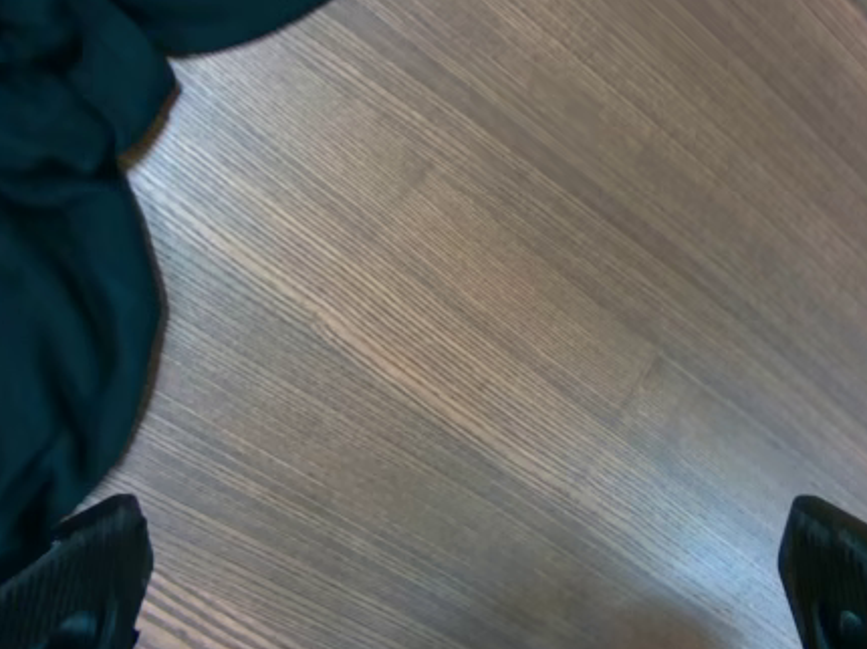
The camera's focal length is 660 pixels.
forward reach from the gripper tips to the dark cloth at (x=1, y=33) = 19.2 cm
lateral move to align with the dark cloth = left 17.7 cm
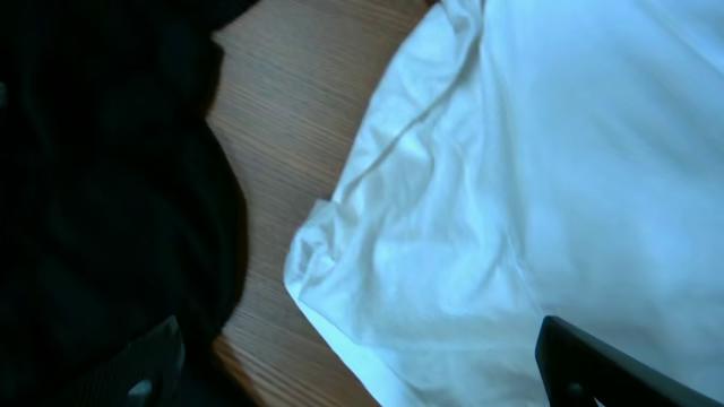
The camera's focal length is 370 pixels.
forward reach from the gripper tips to the dark cloth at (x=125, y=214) = 13.6 cm
lateral move to align with the white garment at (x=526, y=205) = right 9.8 cm
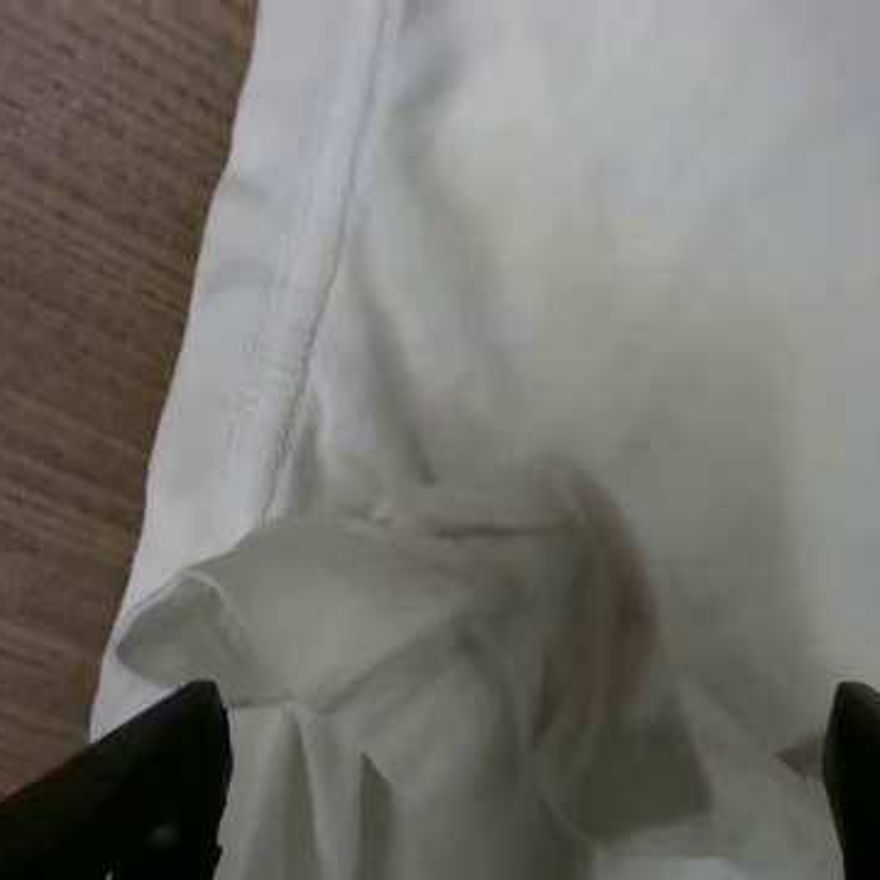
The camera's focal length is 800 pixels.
forward reach from the gripper tips to the white cloth at (x=856, y=260) = 8.2 cm
lateral move to align with the white cloth at (x=856, y=260) = right 6.3 cm
